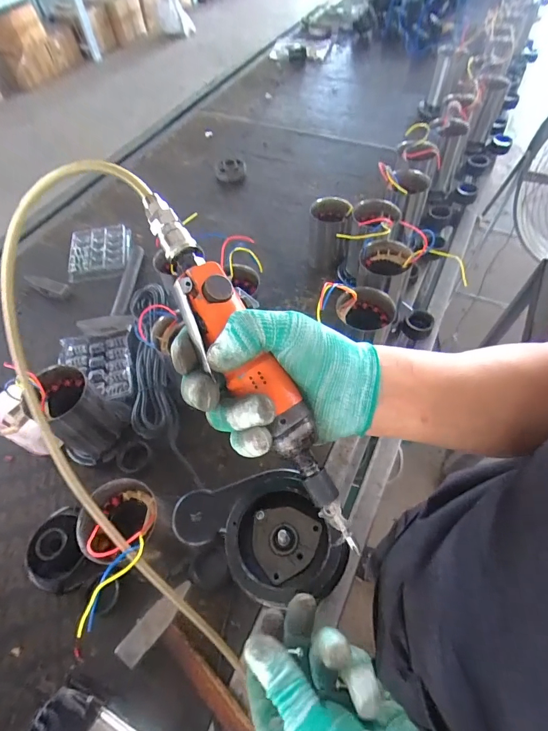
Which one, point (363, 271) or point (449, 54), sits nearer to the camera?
point (363, 271)

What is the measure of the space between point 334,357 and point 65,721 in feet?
1.647

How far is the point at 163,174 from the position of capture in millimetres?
1071

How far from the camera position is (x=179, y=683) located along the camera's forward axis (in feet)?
1.606

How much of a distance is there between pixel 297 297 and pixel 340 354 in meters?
0.594

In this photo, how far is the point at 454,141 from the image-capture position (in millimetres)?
840

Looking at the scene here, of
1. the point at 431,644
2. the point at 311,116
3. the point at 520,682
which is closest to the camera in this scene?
the point at 520,682

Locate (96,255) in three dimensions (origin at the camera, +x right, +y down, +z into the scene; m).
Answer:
(-0.429, -0.265, 0.914)

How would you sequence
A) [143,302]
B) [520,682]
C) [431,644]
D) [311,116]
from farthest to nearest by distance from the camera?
[311,116]
[143,302]
[431,644]
[520,682]

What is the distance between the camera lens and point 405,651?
0.370m

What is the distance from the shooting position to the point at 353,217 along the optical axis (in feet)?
2.453

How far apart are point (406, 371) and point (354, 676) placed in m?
0.205

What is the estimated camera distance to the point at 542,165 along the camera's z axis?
4.191 ft

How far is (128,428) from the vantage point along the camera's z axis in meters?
0.634

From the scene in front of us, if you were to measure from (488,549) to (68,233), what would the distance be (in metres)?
1.099

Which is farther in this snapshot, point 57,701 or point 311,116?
point 311,116

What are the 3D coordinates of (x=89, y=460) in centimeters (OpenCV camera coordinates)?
(-29.8, 15.4, 61.3)

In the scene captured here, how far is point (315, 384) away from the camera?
252mm

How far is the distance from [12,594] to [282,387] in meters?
0.578

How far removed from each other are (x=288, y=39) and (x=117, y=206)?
104.5 centimetres

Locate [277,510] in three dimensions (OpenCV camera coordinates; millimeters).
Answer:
(4, 149, 388)

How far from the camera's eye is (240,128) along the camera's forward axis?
48.37 inches

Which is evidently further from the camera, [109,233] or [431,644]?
[109,233]
